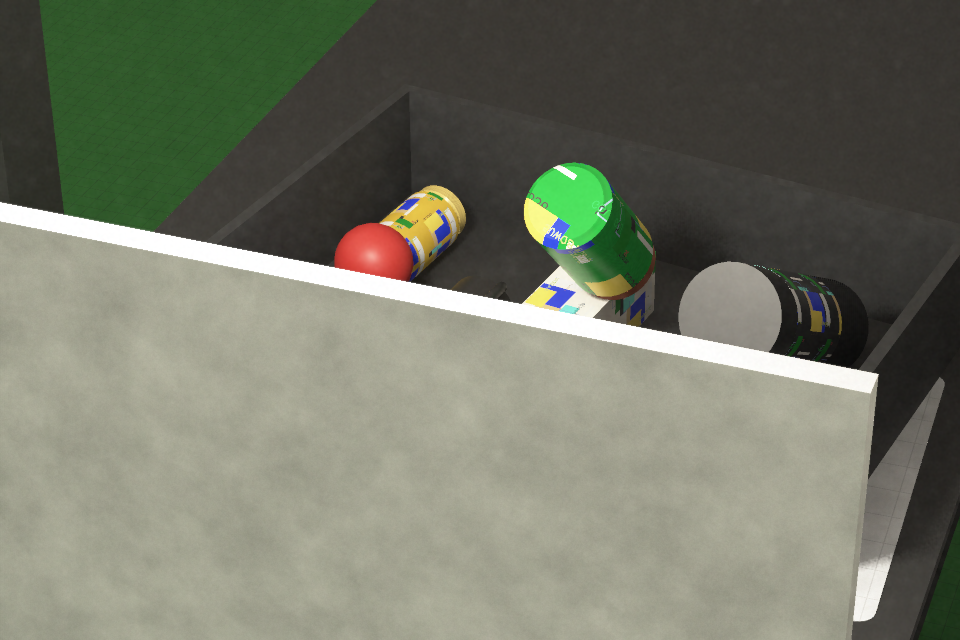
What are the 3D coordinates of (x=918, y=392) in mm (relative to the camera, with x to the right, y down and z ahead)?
(387, 64, 2079)

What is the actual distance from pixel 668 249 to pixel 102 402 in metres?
0.908

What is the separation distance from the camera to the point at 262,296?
4.599 feet

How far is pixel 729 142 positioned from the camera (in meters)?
2.511

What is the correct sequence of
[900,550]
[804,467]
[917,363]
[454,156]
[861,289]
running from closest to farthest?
1. [804,467]
2. [900,550]
3. [917,363]
4. [861,289]
5. [454,156]

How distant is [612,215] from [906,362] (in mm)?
282

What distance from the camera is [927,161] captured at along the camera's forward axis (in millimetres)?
2473

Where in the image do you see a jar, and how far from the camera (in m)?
[590,231], 1.986 m

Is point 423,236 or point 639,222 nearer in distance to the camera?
point 639,222

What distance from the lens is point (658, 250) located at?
229.5 cm

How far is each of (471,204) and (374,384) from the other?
99.2 cm

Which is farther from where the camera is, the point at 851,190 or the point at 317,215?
the point at 851,190

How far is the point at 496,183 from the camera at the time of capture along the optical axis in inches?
92.71

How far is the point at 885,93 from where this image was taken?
260.4 centimetres

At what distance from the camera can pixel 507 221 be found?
2366 millimetres

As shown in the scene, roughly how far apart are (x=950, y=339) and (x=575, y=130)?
41.7cm

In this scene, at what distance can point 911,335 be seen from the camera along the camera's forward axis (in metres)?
2.005

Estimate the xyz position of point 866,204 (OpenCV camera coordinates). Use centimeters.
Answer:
(35.4, -10.6, 215.7)
